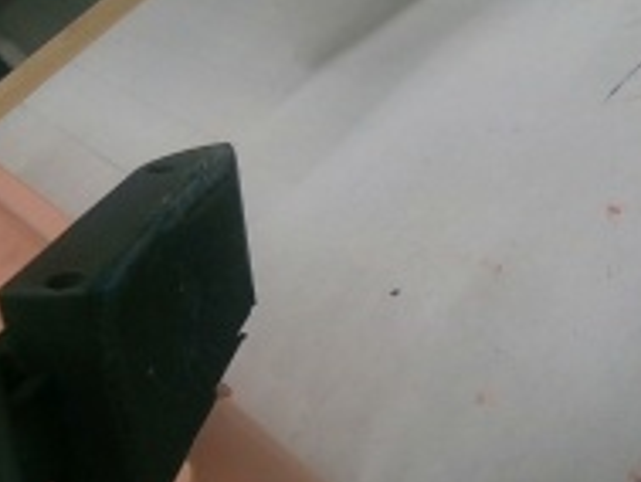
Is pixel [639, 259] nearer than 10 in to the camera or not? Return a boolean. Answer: true
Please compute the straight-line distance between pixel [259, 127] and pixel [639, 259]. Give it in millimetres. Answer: ~162 mm
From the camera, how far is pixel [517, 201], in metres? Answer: ~0.202 m
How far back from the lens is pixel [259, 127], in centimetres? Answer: ~28.9 cm
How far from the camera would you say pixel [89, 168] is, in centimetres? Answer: ~32.9 cm
